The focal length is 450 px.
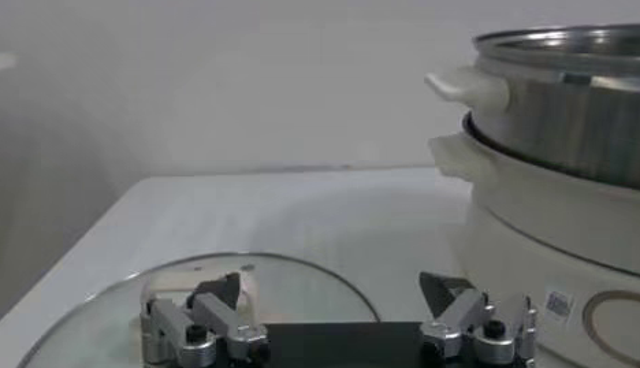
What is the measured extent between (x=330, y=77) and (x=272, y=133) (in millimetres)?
124

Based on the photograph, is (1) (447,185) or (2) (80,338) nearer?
(2) (80,338)

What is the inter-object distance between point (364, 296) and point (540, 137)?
0.663 ft

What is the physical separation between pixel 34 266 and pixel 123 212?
0.326 m

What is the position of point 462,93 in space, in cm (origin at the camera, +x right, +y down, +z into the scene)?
(10.4, -6.6, 32.9)

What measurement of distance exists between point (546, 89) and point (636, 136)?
0.191ft

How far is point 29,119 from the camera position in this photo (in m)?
0.683

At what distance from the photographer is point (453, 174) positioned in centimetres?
36.7

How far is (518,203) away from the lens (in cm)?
33.0

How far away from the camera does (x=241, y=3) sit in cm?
62.8

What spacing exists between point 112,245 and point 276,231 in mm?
190

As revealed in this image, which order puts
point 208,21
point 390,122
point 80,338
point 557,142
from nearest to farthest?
point 557,142 → point 80,338 → point 208,21 → point 390,122

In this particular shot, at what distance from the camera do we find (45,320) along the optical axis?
1.288 feet

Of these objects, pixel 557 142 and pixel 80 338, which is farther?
pixel 80 338

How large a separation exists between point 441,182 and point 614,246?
1.250 feet

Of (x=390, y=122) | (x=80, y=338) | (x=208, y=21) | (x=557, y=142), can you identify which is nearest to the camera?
(x=557, y=142)

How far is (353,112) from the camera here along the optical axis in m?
0.692

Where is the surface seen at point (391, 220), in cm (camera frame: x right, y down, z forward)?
(8.8, 4.5, 55.6)

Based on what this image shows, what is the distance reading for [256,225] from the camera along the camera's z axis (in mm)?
554

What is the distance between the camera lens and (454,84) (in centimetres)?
33.9

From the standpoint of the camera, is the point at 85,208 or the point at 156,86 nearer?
the point at 156,86

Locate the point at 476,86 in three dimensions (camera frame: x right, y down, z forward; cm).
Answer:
(11.3, -7.0, 32.7)

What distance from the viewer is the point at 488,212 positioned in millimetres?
369
